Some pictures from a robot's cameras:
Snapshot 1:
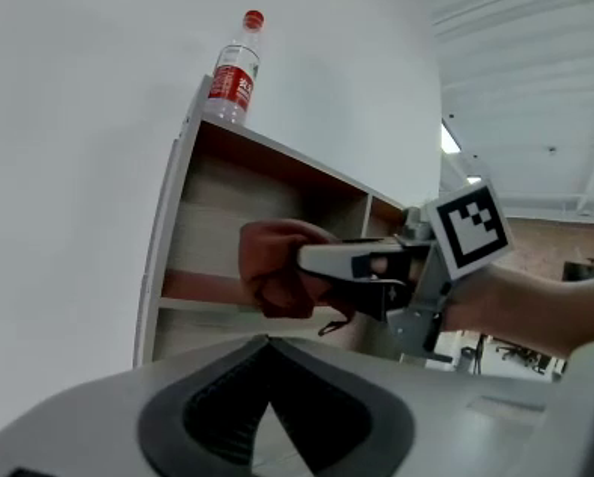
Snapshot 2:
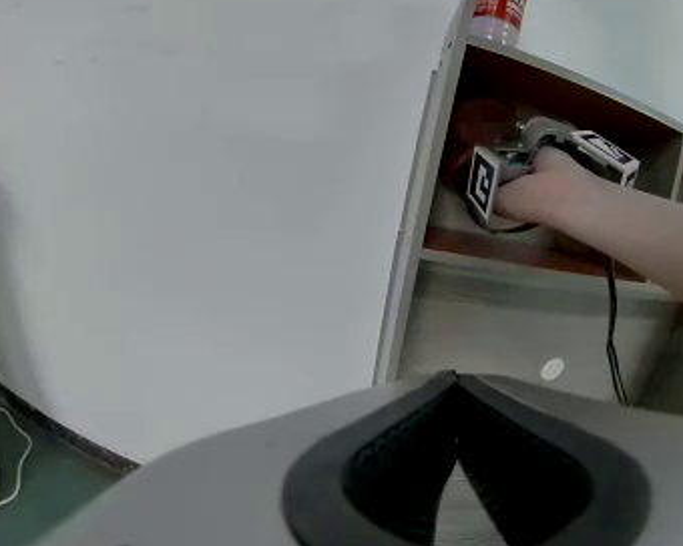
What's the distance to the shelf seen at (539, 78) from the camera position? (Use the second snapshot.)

0.229 m

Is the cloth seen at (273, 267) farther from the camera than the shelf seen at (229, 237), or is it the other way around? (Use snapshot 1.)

The shelf

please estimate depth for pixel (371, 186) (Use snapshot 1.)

0.605 m

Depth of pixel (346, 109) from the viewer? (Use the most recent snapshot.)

0.374 m

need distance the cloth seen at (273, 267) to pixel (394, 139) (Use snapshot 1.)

0.632 m

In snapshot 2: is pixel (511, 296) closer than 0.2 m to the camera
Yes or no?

No

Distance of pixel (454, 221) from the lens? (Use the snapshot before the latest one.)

0.166 m

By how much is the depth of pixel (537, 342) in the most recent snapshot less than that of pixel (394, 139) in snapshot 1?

0.215 m

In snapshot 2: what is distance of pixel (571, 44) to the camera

0.271 m

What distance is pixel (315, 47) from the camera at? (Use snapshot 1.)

0.452 m

